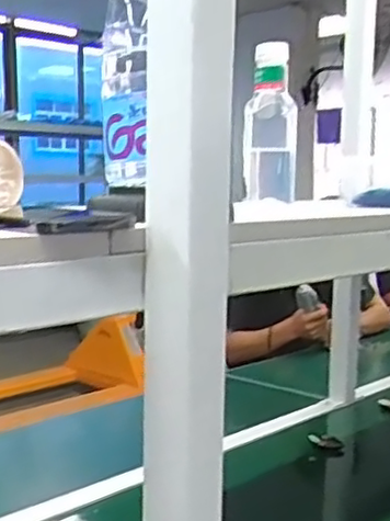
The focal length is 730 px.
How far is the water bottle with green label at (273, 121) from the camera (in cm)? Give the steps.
Edge pixels: (273, 41), (266, 199)
Actual span ≈ 20.5 cm
Apparent span = √((273 − 266)² + (199 − 41)²) = 158 px
Depth = focal length × actual span ÷ apparent span = 730 × 20.5 ÷ 158 = 94.7 cm
